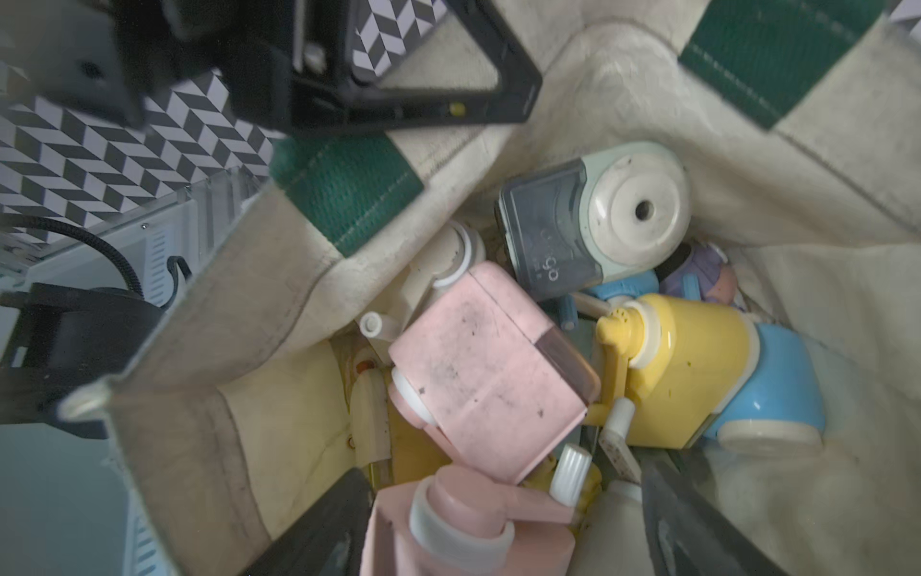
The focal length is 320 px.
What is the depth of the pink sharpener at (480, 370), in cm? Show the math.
Real size ≈ 7.7 cm
Edges: (424, 312), (553, 447)
Apparent size = √((553 − 424)² + (447 − 312)²) = 187 px
Distance from the camera = focal length × real size ÷ apparent size = 320 × 7.7 ÷ 187 = 13.2 cm
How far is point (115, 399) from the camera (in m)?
0.073
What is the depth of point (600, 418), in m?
0.152
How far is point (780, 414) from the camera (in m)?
0.160
